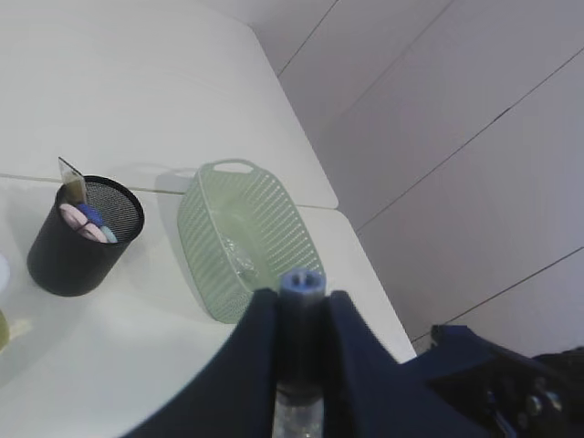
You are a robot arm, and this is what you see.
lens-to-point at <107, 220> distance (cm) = 45.3
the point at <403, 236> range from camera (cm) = 146.1
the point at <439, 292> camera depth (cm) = 136.3
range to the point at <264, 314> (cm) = 10.3
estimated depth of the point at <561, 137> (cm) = 115.3
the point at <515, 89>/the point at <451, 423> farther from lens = point at <515, 89>
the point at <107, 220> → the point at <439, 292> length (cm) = 113.4
